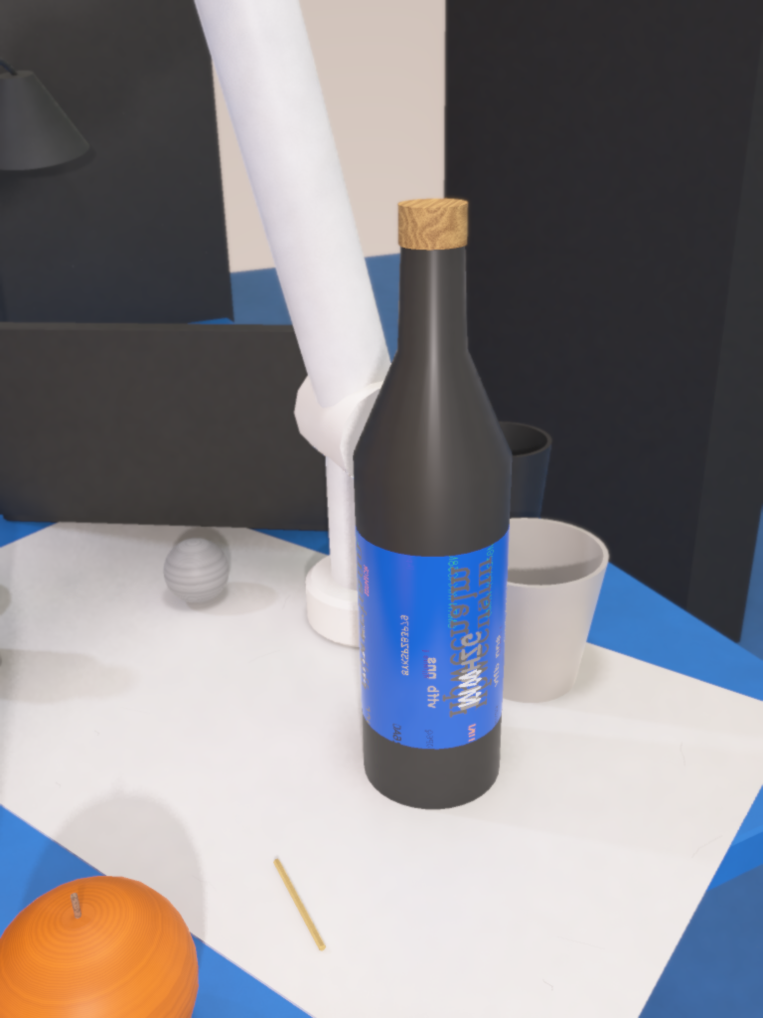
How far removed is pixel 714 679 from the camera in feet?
1.986

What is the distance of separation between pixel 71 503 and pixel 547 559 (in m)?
0.421

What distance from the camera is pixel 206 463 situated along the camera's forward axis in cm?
76.1

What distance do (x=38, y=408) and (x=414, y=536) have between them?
16.38 inches

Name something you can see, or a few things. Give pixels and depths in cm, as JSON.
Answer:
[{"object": "cup", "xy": [548, 609], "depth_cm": 54.4}, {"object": "bottle", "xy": [432, 538], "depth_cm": 43.6}]

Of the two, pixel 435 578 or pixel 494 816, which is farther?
pixel 494 816

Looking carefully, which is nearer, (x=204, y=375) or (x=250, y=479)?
(x=204, y=375)

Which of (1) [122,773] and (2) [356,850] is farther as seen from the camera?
(1) [122,773]

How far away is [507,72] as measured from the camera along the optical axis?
6.084 ft

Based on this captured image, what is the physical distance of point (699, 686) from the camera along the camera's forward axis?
0.596 meters

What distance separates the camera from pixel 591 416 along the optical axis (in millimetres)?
1844

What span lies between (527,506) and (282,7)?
349mm

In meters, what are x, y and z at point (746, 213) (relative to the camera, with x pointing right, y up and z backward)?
(0.547, 0.443, -1.435)

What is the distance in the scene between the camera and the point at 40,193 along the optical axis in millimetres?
1307

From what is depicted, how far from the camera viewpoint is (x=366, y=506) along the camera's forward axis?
0.448m

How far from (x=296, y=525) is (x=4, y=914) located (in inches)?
16.21

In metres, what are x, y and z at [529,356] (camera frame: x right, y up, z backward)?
(0.306, 0.317, -1.989)

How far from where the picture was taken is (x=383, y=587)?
456mm
